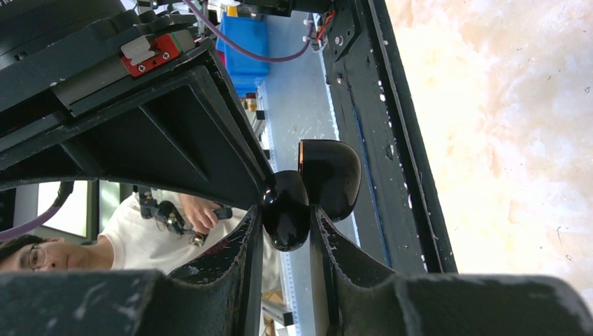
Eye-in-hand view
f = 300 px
Along the camera's viewing axis, the point at x=454, y=176 is 26.9 centimeters out.
For the point at x=368, y=129 versus the point at x=460, y=182, the deeper object is the point at x=368, y=129.
Looking through the camera, the point at x=417, y=187 is about 31.9 centimeters away.
The point at x=175, y=127 appears at a camera distance of 12.7 centimeters.
In the real scene, the point at x=20, y=200 and the point at x=175, y=127 are separated by 429.9 centimeters, point to point.
Relative to the camera, the point at x=329, y=297 sits at a depth of 7.2 centimeters.
The camera depth at the point at x=20, y=200 is 324.0 centimeters.
